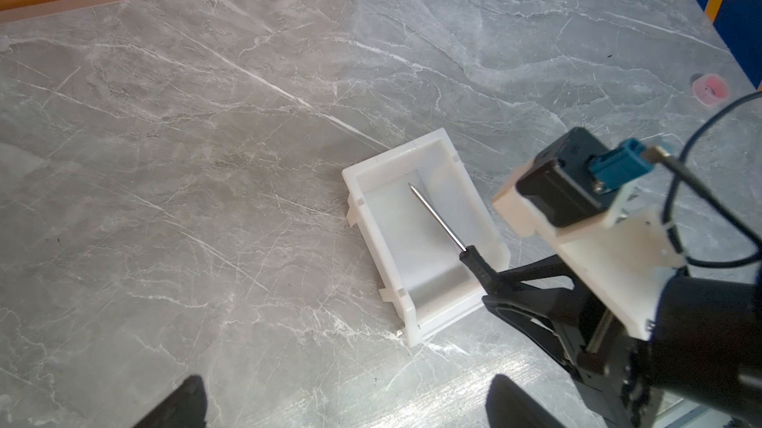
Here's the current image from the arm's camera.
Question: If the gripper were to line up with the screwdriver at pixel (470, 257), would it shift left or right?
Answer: Looks like right.

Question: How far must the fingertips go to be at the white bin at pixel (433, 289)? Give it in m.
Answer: Roughly 0.269 metres.

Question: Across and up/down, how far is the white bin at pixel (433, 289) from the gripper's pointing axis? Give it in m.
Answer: Move 0.094 metres right and 0.130 metres down.

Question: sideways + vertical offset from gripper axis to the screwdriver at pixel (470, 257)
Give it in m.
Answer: Go 0.098 metres right and 0.044 metres down.

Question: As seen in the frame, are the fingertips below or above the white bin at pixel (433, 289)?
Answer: The fingertips appear below the white bin at pixel (433, 289) in the frame.

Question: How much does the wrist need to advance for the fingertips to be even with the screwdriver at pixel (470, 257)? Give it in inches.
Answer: 5.7 inches forward.

